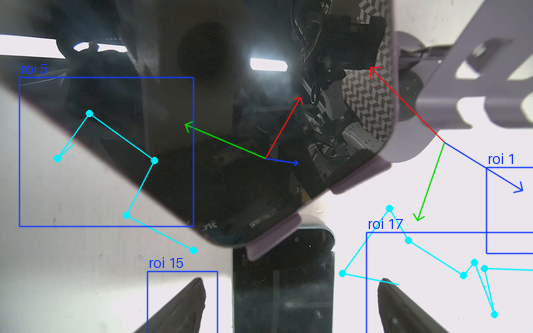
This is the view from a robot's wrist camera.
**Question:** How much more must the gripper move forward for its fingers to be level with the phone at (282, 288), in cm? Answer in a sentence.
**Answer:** The forward offset of the phone at (282, 288) from the gripper's fingertips along the gripper's axis is 2.8 cm.

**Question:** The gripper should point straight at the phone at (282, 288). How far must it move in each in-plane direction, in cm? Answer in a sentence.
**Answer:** Centering the claw on the phone at (282, 288) means moving it 0.0 cm to the left and 4.3 cm down.

